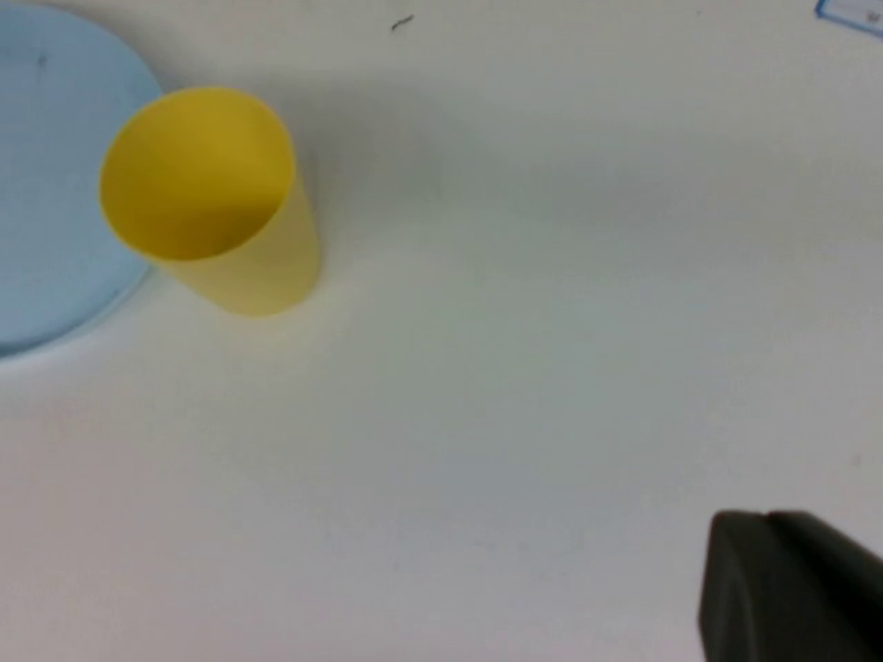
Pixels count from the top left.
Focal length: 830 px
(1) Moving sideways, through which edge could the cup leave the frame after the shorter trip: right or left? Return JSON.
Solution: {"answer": "left"}
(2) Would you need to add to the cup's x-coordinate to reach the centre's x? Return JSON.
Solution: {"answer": "yes"}
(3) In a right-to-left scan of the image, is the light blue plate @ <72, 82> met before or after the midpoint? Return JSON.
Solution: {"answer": "after"}
